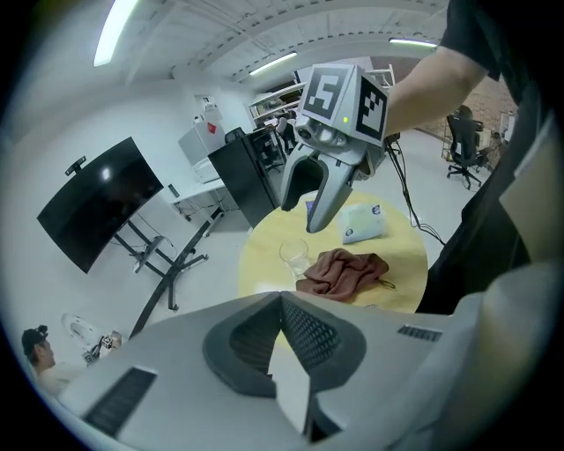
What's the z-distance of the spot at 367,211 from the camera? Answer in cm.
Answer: 48.9
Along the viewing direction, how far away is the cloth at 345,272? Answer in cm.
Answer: 40.7
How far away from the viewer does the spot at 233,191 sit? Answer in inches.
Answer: 60.0
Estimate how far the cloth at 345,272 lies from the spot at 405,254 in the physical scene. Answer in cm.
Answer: 27.6
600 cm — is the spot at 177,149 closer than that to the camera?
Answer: Yes
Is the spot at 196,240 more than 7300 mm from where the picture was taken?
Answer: No
